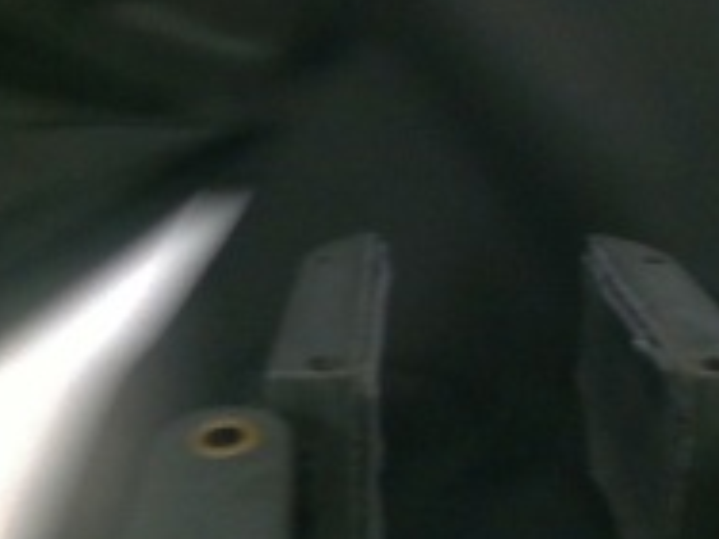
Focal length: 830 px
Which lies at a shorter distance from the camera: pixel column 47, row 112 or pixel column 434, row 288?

pixel column 434, row 288

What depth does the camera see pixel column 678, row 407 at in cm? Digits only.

7.3

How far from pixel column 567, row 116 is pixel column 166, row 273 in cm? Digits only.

7.5

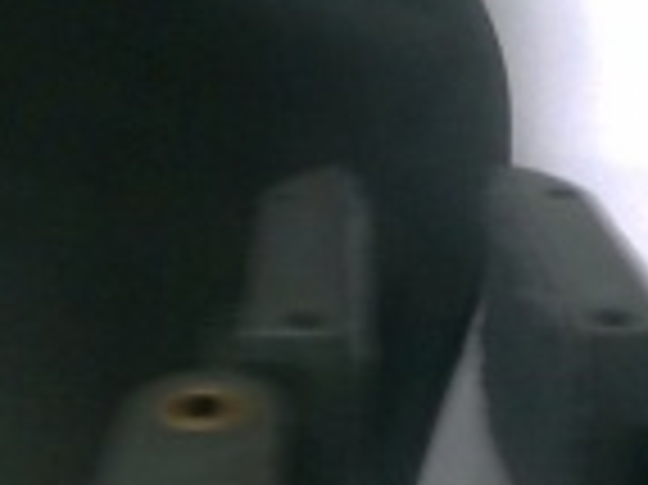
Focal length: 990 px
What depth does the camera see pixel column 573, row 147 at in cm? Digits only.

11.6

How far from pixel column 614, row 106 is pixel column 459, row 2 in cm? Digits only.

2.5

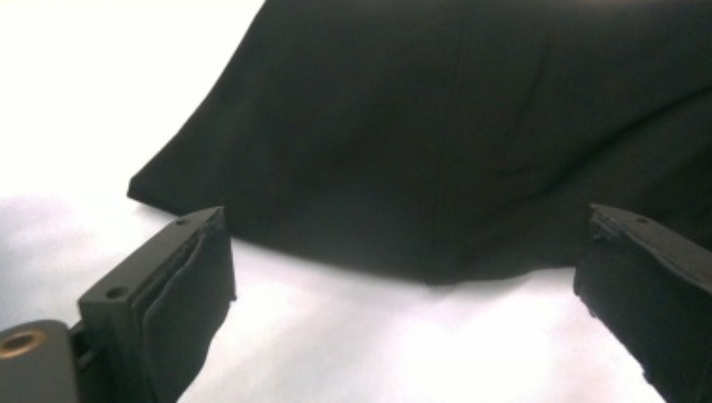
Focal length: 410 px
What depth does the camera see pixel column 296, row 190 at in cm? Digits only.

17.5

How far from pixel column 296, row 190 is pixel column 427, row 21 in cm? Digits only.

11.8

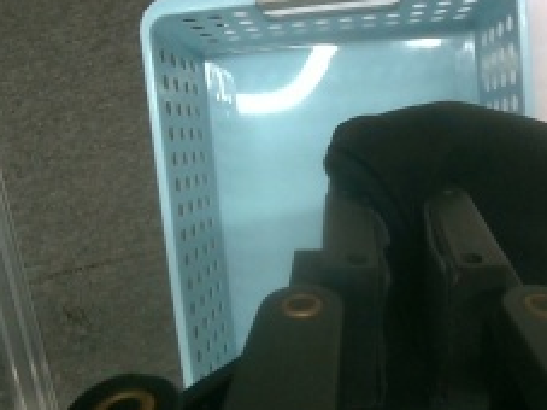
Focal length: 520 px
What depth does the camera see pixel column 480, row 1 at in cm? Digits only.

28.8

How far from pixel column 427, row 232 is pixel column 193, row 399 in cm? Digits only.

4.9

